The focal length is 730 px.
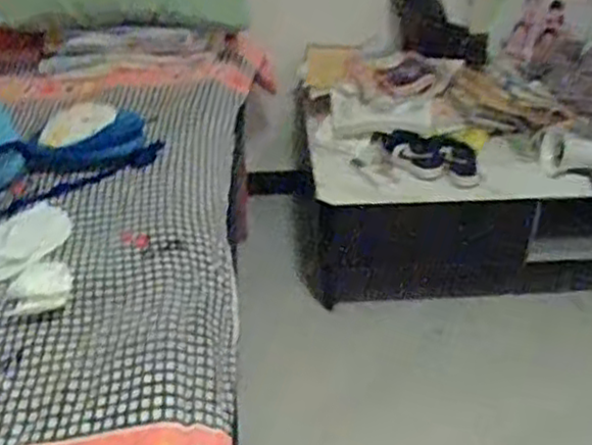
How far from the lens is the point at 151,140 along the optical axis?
1.62 metres

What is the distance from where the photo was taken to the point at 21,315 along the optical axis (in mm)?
1189

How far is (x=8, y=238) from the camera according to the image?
1.40 metres

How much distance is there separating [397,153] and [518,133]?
440mm

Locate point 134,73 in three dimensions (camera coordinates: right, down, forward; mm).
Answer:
(-419, -385, 1961)

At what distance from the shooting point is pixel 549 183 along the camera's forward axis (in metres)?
2.01

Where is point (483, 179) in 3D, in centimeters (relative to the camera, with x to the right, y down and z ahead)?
(51.2, -11.8, 198.9)

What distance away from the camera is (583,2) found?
2432 millimetres

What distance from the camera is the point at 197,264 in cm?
132.5

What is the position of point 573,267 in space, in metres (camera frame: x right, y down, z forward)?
(0.862, 0.141, 2.233)

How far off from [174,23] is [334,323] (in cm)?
99.2

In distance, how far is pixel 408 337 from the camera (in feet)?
7.57

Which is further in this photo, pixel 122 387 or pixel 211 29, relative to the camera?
pixel 211 29

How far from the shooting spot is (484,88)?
2.24 metres

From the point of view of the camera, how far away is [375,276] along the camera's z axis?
85.41 inches

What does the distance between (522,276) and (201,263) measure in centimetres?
124.1

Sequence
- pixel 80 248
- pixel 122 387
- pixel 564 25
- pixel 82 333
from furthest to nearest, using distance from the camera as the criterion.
1. pixel 564 25
2. pixel 80 248
3. pixel 82 333
4. pixel 122 387

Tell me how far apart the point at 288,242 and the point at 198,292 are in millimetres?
1278

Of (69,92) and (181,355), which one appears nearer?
(181,355)

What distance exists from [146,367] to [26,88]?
1223 millimetres

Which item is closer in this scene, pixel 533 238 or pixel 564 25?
pixel 533 238

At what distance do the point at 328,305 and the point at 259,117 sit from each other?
0.62 metres

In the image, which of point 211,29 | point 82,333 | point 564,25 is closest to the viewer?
point 82,333
